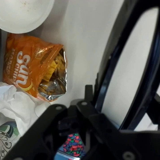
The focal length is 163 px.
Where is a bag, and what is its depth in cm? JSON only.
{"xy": [24, 64], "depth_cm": 27.0}
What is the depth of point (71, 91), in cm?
35.1
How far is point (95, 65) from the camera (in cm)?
31.6
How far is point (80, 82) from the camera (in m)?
0.337
